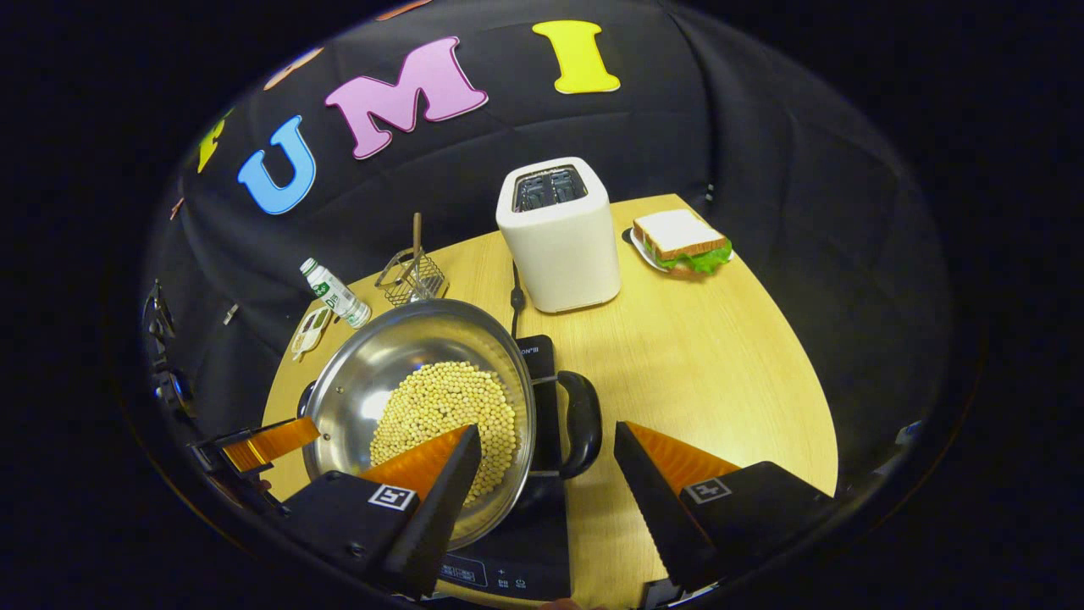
Q: narrower than 3.3 inches, the white toaster? Reply YES or NO.
A: NO
